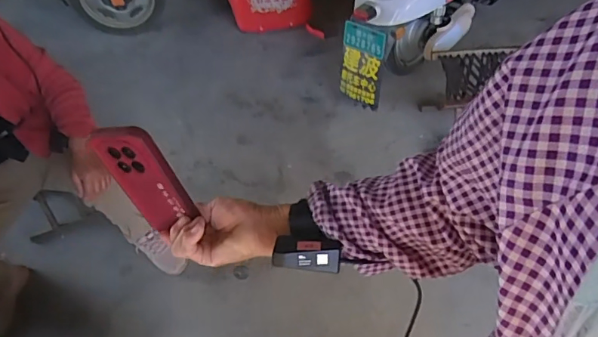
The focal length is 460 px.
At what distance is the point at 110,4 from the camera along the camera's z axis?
2006 mm

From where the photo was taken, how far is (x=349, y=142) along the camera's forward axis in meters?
1.746

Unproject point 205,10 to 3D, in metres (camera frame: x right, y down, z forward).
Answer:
(-0.444, -0.750, 2.199)

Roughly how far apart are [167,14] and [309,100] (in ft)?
2.807

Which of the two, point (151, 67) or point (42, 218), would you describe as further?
point (151, 67)

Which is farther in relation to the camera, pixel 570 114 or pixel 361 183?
pixel 361 183

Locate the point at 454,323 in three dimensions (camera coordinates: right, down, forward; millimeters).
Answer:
(442, 440, 1310)

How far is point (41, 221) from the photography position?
162.2 cm

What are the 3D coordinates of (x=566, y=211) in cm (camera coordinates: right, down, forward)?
(13.3, 2.1, 22.9)

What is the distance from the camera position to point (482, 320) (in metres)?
1.308

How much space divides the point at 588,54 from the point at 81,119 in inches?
47.05

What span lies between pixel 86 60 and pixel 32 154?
915 mm

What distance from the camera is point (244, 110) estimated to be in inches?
74.28

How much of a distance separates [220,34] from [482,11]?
114.5cm

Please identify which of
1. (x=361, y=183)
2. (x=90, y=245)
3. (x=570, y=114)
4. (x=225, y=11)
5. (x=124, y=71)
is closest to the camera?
(x=570, y=114)

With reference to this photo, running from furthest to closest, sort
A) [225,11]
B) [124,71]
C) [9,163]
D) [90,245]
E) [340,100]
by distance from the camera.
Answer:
[225,11]
[124,71]
[340,100]
[90,245]
[9,163]

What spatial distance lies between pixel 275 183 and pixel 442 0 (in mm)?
872

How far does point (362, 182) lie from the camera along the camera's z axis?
497mm

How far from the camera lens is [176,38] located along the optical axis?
84.21 inches

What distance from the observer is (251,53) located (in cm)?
208.9

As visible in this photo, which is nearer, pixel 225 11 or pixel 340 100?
pixel 340 100

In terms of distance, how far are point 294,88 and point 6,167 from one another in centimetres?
108.2

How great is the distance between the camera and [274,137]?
175.3cm
